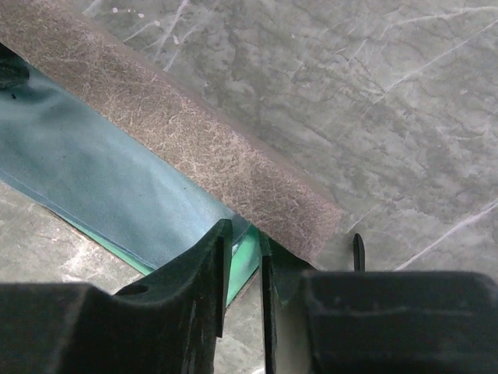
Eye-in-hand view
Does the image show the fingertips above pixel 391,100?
no
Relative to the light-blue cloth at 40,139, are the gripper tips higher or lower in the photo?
lower
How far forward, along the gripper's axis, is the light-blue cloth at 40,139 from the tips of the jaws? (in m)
0.039 meters
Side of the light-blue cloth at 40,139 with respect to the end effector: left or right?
left
